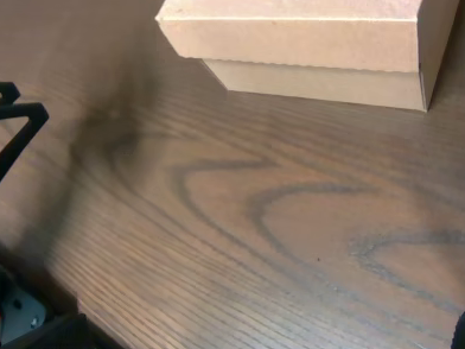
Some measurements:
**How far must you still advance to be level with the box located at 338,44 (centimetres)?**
19 centimetres

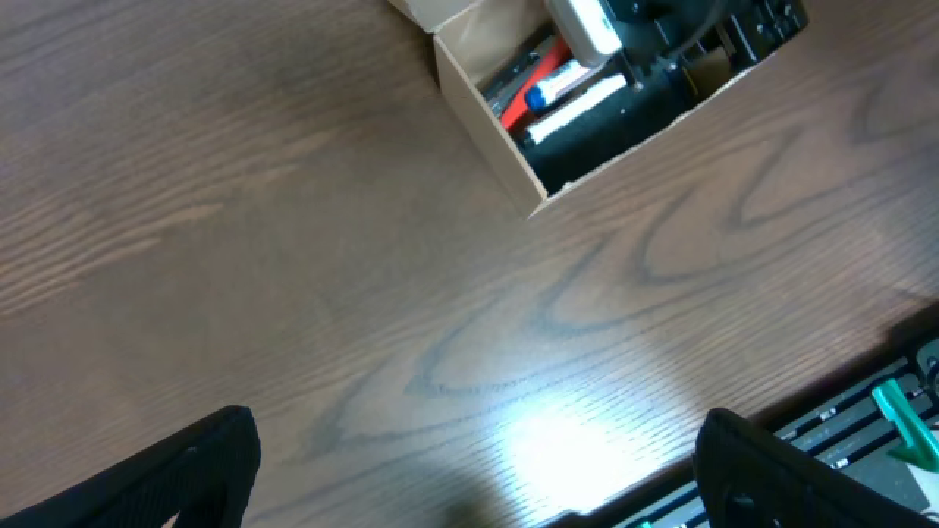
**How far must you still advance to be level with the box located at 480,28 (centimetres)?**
32 centimetres

